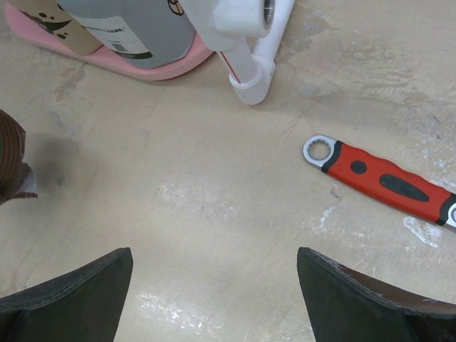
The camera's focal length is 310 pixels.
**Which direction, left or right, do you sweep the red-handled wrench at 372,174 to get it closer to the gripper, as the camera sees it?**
left

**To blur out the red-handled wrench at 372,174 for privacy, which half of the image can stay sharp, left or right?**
left

